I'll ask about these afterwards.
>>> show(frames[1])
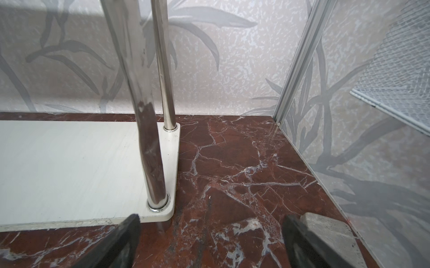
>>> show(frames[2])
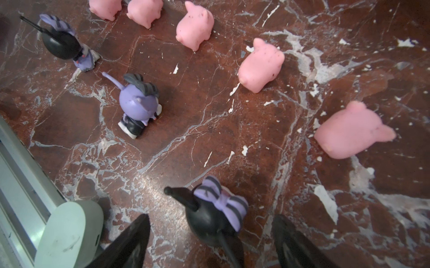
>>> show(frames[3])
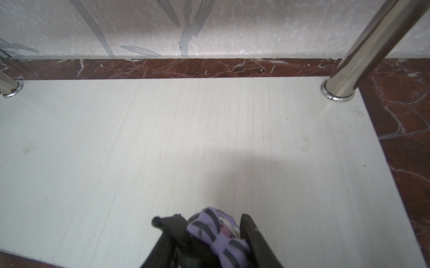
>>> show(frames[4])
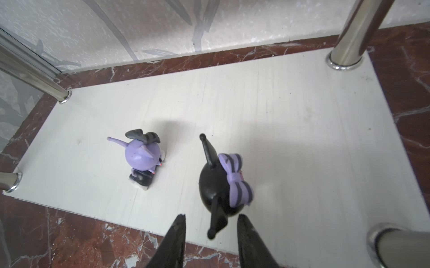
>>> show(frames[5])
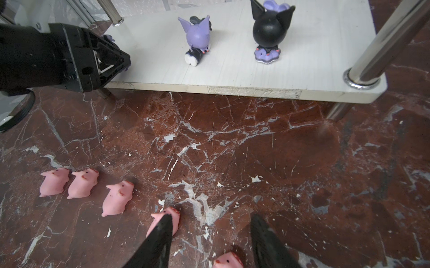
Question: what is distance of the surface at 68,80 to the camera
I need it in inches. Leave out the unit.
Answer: 7.1

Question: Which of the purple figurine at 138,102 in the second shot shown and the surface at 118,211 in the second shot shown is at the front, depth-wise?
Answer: purple figurine at 138,102 in the second shot shown

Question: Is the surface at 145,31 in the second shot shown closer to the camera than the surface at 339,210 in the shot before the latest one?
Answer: No.

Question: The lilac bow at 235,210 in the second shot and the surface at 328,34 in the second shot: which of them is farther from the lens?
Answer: surface at 328,34 in the second shot

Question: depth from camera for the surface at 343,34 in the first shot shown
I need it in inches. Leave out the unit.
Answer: 13.5

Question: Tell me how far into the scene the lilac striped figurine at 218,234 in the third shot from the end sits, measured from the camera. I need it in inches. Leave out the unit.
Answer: 2.8

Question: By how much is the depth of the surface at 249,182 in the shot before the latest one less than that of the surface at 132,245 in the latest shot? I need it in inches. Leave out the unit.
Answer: 2.7

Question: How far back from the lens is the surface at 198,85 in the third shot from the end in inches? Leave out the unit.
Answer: 7.6

